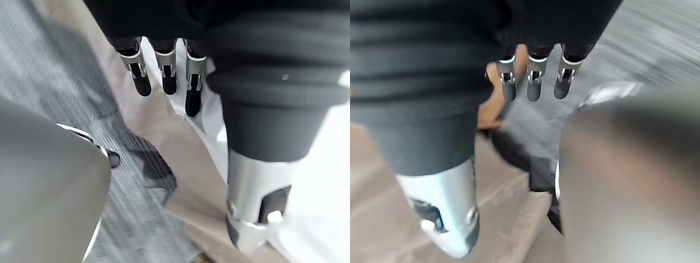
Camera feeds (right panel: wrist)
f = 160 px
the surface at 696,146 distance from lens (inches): 3.0
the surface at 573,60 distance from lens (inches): 4.7
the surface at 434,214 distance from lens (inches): 2.7
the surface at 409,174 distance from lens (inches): 2.5
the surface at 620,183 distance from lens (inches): 3.7
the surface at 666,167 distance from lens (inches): 3.2
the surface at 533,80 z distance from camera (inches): 6.5
